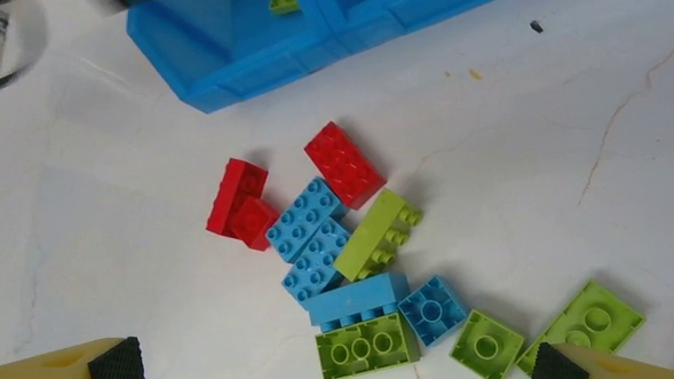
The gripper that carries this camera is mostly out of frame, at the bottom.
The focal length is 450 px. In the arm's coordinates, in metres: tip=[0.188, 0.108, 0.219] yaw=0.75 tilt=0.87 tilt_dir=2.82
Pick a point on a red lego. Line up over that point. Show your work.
Red lego: at (353, 179)
Spot straight below the gripper: (500, 341)
Gap right in the image ~ -0.094 m
Gap up in the image ~ 0.111 m
Image right, in the arm's axes = (cos(yaw), sin(yaw)) = (cos(0.75), sin(0.75)) = (0.732, 0.682)
Image up, in the arm's axes = (-sin(yaw), cos(yaw)) = (-0.682, 0.732)
Move = gap right * image right + gap up * image up = -0.094 * (0.732, 0.682) + 0.111 * (-0.682, 0.732) = (-0.145, 0.017) m
Goal = tip + move = (0.188, 0.108) + (-0.145, 0.017) = (0.043, 0.125) m
Distance to move = sqrt((-0.145)**2 + 0.017**2) = 0.146 m
Already lined up (within 0.02 m)? 0.146 >= 0.02, so no
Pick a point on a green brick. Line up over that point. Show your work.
Green brick: at (488, 346)
Spot straight below the gripper: (500, 341)
Gap right in the image ~ -0.008 m
Gap up in the image ~ -0.002 m
Image right, in the arm's axes = (cos(yaw), sin(yaw)) = (cos(0.75), sin(0.75)) = (0.732, 0.682)
Image up, in the arm's axes = (-sin(yaw), cos(yaw)) = (-0.682, 0.732)
Move = gap right * image right + gap up * image up = -0.008 * (0.732, 0.682) + (-0.002) * (-0.682, 0.732) = (-0.004, -0.007) m
Goal = tip + move = (0.188, 0.108) + (-0.004, -0.007) = (0.184, 0.101) m
Distance to move = sqrt((-0.004)**2 + (-0.007)**2) = 0.008 m
Already lined up (within 0.02 m)? 0.008 < 0.02, so yes
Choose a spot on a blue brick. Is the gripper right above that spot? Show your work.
Blue brick: at (434, 310)
Spot straight below the gripper: (500, 341)
Gap right in the image ~ -0.040 m
Gap up in the image ~ 0.018 m
Image right, in the arm's axes = (cos(yaw), sin(yaw)) = (cos(0.75), sin(0.75)) = (0.732, 0.682)
Image up, in the arm's axes = (-sin(yaw), cos(yaw)) = (-0.682, 0.732)
Move = gap right * image right + gap up * image up = -0.040 * (0.732, 0.682) + 0.018 * (-0.682, 0.732) = (-0.042, -0.014) m
Goal = tip + move = (0.188, 0.108) + (-0.042, -0.014) = (0.146, 0.094) m
Distance to move = sqrt((-0.042)**2 + (-0.014)**2) = 0.044 m
Lined up (within 0.02 m)? 0.044 >= 0.02, so no
